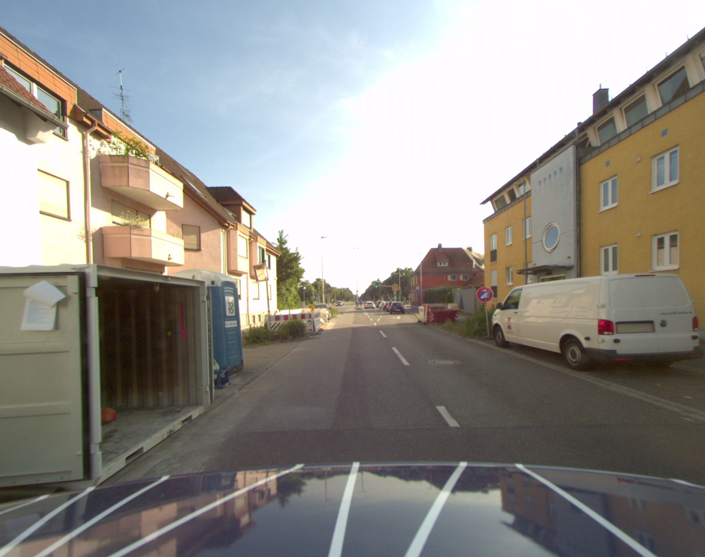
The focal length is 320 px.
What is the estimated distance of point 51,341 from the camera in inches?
98.7

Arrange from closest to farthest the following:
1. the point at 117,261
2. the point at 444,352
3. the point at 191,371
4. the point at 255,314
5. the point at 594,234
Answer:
the point at 191,371, the point at 444,352, the point at 117,261, the point at 594,234, the point at 255,314

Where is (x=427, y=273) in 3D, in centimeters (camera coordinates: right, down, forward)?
(1229, -57, 5144)

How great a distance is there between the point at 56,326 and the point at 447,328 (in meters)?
15.1

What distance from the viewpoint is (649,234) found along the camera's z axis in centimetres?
1138

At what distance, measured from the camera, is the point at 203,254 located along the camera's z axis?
714 inches

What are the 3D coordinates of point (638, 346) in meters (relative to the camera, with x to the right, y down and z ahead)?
(5.10, 1.22, 5.48)

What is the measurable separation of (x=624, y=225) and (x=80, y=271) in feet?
67.4

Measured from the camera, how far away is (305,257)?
3858 centimetres

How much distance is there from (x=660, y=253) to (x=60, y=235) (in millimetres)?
20845

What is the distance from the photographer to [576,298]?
6.45 meters

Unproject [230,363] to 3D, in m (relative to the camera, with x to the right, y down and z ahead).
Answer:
(-2.64, 1.85, 6.79)

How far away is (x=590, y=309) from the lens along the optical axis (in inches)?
236

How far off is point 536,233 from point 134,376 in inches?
758

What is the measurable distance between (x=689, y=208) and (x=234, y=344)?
14090 millimetres

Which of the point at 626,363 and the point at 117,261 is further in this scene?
the point at 117,261

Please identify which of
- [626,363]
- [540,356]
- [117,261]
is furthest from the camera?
[117,261]

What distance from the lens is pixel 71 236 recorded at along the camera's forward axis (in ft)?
37.4

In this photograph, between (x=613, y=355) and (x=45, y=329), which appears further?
(x=613, y=355)

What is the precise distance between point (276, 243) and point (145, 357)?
3319 cm

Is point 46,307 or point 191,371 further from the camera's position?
point 191,371

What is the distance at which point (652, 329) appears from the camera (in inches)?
218

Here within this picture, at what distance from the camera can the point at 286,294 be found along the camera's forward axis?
3668cm
